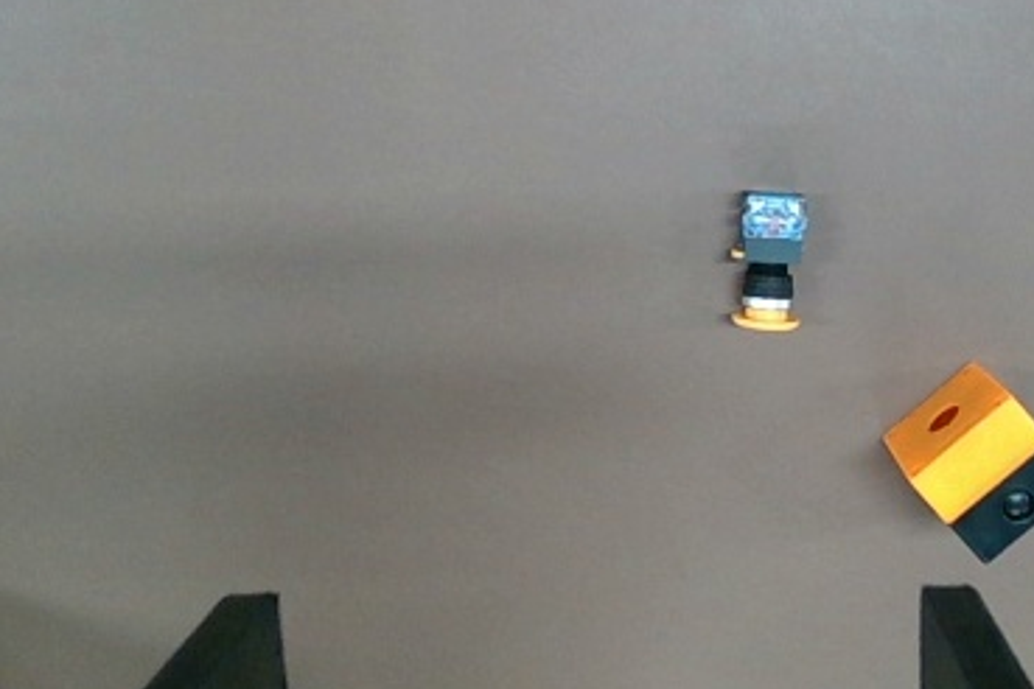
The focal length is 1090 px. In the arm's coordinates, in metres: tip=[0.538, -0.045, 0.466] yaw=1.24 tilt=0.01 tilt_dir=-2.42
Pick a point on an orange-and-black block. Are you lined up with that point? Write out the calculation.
Orange-and-black block: at (984, 455)
Spot straight below the gripper: (657, 230)
Error right in the image ≈ 0.172 m
Error up in the image ≈ -0.112 m
Image right, in the arm's axes = (cos(yaw), sin(yaw)) = (cos(1.24), sin(1.24)) = (0.325, 0.946)
Image up, in the arm's axes = (-sin(yaw), cos(yaw)) = (-0.946, 0.325)
Move = error right · image right + error up · image up = 0.172 · (0.325, 0.946) + (-0.112) · (-0.946, 0.325) = (0.162, 0.126) m
Target = tip + move = (0.538, -0.045) + (0.162, 0.126) = (0.700, 0.081) m
Length of the move = √(0.162² + 0.126²) = 0.205 m
Lined up (within 0.02 m)? 0.205 ≥ 0.02, so no
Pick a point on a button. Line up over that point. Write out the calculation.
Button: at (766, 261)
Spot straight below the gripper: (657, 230)
Error right in the image ≈ 0.060 m
Error up in the image ≈ -0.014 m
Image right, in the arm's axes = (cos(yaw), sin(yaw)) = (cos(1.24), sin(1.24)) = (0.325, 0.946)
Image up, in the arm's axes = (-sin(yaw), cos(yaw)) = (-0.946, 0.325)
Move = error right · image right + error up · image up = 0.060 · (0.325, 0.946) + (-0.014) · (-0.946, 0.325) = (0.033, 0.052) m
Target = tip + move = (0.538, -0.045) + (0.033, 0.052) = (0.571, 0.007) m
Length of the move = √(0.033² + 0.052²) = 0.062 m
Lined up already (within 0.02 m)? 0.062 ≥ 0.02, so no
